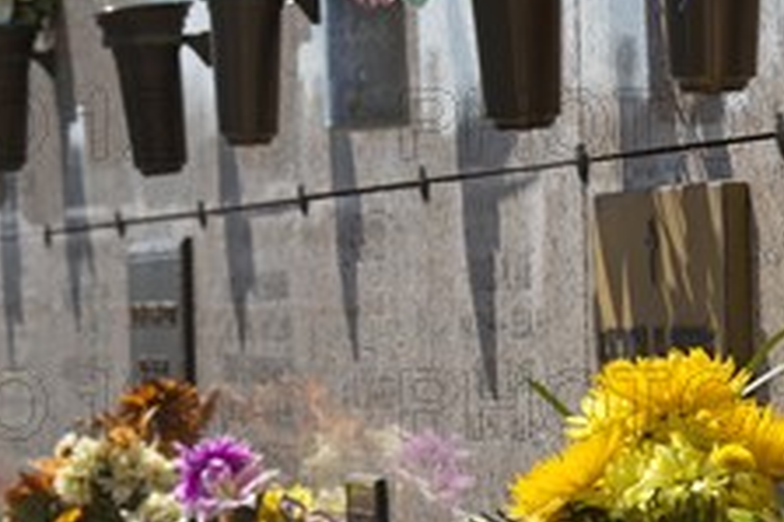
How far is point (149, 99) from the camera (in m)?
6.607
